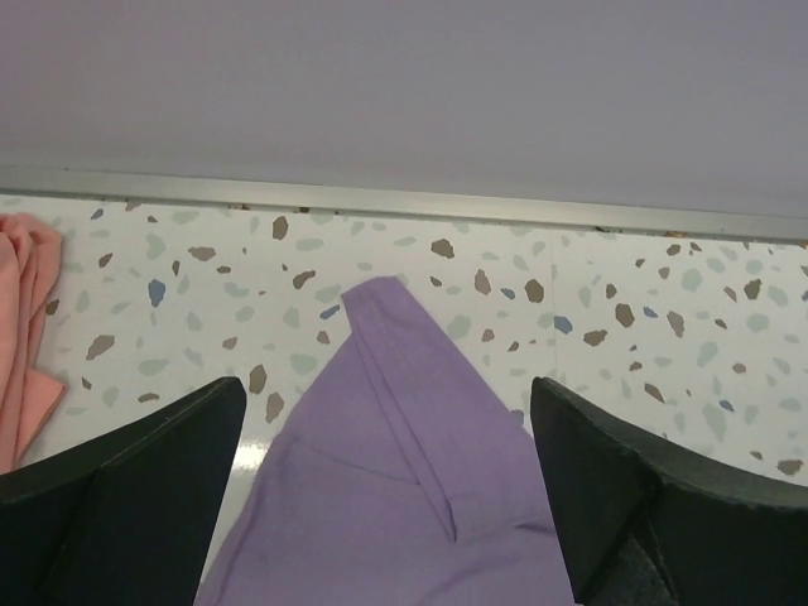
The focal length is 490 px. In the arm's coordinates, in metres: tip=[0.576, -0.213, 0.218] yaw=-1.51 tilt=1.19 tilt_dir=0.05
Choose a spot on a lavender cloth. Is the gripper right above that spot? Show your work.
Lavender cloth: pixel (399, 486)
Going straight down, the gripper lands at: (386, 443)
Error right in the picture ≈ 0.009 m
Error up in the picture ≈ -0.028 m
Picture right, in the arm's axes = (cos(yaw), sin(yaw)) = (cos(-1.51), sin(-1.51)) = (0.061, -0.998)
Picture up, in the arm's axes = (-sin(yaw), cos(yaw)) = (0.998, 0.061)
Move = error right × picture right + error up × picture up = 0.009 × (0.061, -0.998) + (-0.028) × (0.998, 0.061) = (-0.027, -0.011) m
Goal = tip + move = (0.576, -0.213) + (-0.027, -0.011) = (0.549, -0.224) m
Distance to move = √((-0.027)² + (-0.011)²) = 0.029 m
Lined up (within 0.02 m)? 0.029 ≥ 0.02, so no
